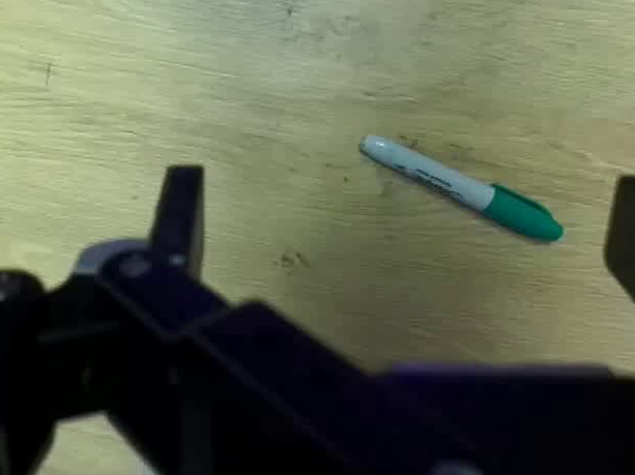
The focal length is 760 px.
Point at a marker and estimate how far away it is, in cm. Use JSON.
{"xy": [508, 208], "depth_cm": 48.3}
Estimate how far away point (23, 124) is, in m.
0.508
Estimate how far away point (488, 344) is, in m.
0.521
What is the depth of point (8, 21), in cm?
49.3
